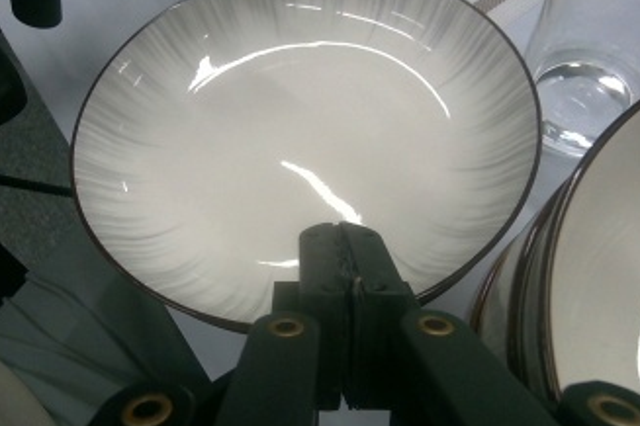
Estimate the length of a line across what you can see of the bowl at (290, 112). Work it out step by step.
Real size ~ 17.6 cm
Opposite edges: (73, 162), (535, 162)
Apparent size = 535 - 73 = 462 px
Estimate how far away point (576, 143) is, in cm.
20.2
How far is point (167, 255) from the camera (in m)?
0.170
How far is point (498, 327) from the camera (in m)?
0.085
